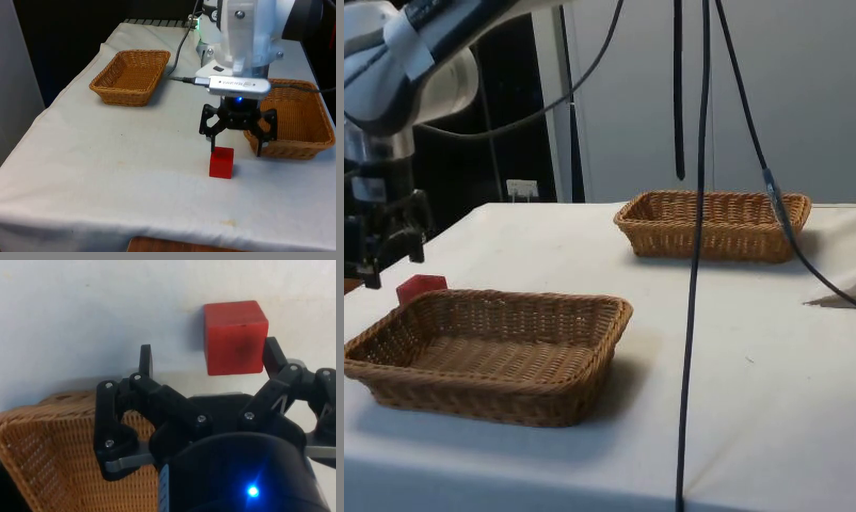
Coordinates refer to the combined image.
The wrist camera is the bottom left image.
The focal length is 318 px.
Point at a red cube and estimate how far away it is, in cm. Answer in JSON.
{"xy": [235, 337], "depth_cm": 26.0}
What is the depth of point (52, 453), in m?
0.398
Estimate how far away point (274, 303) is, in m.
0.299
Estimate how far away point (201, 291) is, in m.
0.291
